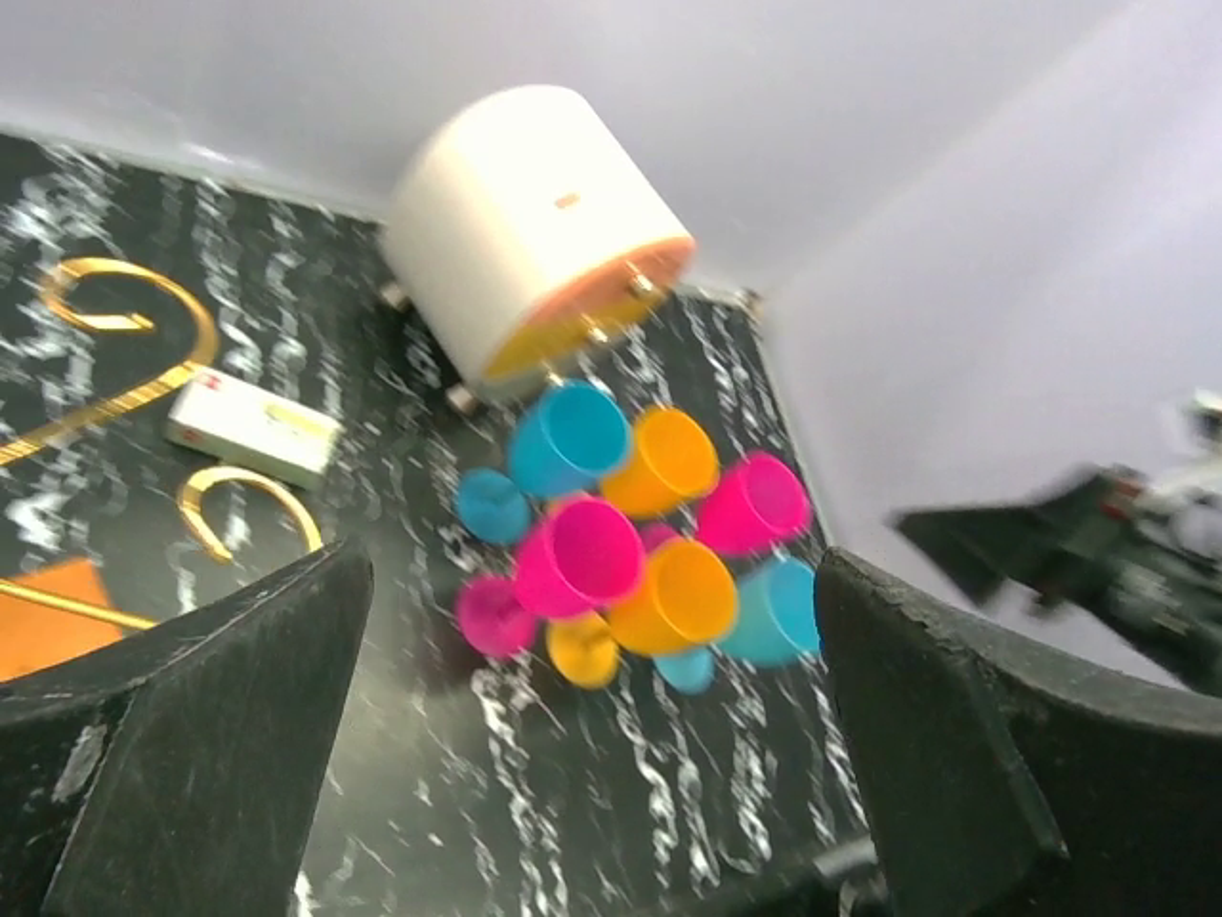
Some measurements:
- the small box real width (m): 0.062
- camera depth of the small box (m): 0.568
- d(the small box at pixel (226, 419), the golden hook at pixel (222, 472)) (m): 0.045
